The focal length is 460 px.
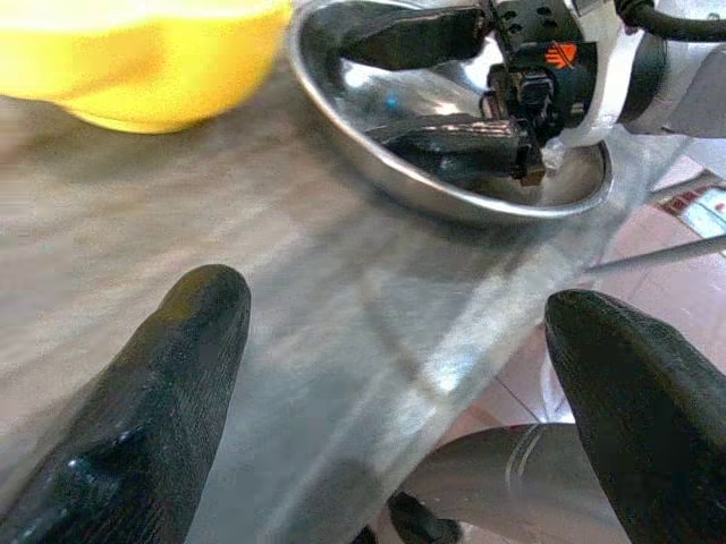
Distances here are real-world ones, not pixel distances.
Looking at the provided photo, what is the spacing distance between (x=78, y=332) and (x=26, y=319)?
0.012m

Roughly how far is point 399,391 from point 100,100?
12.0 centimetres

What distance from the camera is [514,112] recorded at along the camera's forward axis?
177 mm

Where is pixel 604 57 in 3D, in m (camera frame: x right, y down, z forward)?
(0.086, -0.077, 0.164)

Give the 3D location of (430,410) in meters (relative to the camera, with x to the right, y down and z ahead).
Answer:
(0.020, 0.042, 0.139)

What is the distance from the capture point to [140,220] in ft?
0.464

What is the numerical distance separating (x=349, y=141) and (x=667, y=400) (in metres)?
0.131

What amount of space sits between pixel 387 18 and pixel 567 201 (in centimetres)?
11.6

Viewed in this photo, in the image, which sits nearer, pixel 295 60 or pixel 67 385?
pixel 67 385

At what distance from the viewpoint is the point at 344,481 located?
4.67 inches

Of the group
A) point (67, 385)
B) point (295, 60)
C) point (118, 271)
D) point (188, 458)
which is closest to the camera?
point (188, 458)

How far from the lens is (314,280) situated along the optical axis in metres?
0.151

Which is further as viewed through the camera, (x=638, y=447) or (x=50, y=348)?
(x=50, y=348)

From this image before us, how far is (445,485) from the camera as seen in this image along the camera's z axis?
1.445 feet

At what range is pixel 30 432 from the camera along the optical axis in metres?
0.101

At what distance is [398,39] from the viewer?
0.207 meters

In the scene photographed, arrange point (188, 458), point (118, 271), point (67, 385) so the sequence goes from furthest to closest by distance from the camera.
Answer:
1. point (118, 271)
2. point (67, 385)
3. point (188, 458)

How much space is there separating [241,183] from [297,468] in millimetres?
99

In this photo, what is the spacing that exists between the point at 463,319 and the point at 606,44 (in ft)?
0.361

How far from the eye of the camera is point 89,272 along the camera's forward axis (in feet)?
0.414

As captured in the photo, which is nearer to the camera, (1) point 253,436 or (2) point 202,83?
(1) point 253,436

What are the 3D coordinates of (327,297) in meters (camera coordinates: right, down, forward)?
(-0.012, 0.009, 0.149)

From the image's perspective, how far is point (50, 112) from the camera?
0.504 ft
